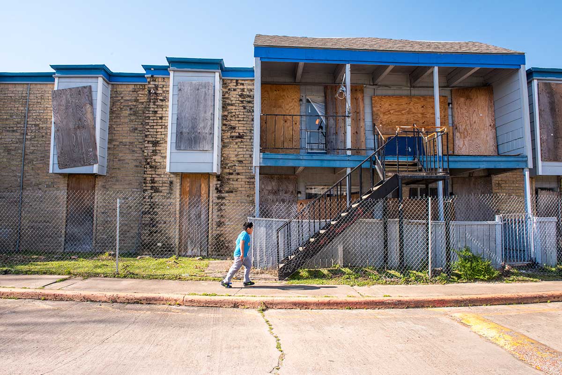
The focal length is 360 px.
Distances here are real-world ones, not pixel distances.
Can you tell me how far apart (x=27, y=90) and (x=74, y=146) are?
2.82 metres

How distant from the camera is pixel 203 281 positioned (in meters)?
7.54

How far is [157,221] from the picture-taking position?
11.0 metres

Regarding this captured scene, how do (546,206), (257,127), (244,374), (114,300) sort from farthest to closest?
(546,206), (257,127), (114,300), (244,374)

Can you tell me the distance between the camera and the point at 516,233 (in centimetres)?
951

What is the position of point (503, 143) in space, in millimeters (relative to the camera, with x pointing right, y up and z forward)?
(7152, 1432, 11633)

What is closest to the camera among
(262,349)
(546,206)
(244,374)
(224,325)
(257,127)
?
(244,374)

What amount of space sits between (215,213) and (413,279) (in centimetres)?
600

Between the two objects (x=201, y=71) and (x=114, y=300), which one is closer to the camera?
(x=114, y=300)

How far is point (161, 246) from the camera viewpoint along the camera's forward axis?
10.9 metres

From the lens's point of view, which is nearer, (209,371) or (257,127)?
(209,371)

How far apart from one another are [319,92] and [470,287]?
24.8 ft

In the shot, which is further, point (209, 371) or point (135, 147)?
point (135, 147)

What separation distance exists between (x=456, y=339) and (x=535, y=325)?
154 centimetres

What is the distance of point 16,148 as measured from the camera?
38.5 ft

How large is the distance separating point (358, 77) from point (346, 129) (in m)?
2.61

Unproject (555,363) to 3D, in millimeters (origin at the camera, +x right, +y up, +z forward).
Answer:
(2951, -1890, 3891)

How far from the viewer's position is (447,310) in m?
6.05

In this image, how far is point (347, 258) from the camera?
883 cm

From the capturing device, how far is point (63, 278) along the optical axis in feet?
24.5

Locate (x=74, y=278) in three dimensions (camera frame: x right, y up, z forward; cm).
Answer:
(-431, -189, 753)

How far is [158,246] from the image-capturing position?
10.9 meters

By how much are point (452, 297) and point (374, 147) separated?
5.62m
